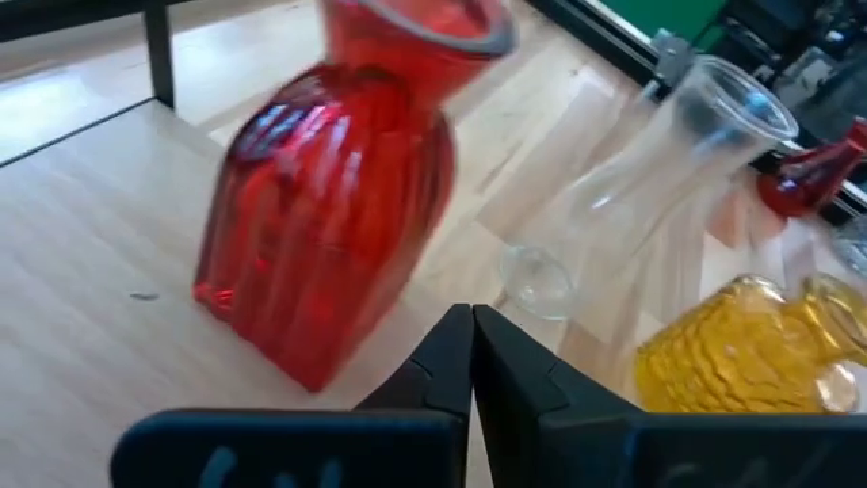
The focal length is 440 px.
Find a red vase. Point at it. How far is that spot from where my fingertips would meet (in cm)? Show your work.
Where the fingertips would meet: pixel (476, 324), depth ~ 11.0 cm
Red vase: pixel (802, 187), depth ~ 45.3 cm
Ahead = object depth - fingertip depth = 45.3 - 11.0 = 34.3 cm
Right of the fingertips ~ 37.3 cm
Down from the fingertips ~ -8.2 cm
Distance = sqrt(ahead**2 + right**2 + down**2) = sqrt(34.3**2 + 37.3**2 + (-8.2)**2) = 51.3 cm
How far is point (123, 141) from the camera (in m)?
0.160
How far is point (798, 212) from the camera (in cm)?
46.6
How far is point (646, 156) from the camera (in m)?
0.197
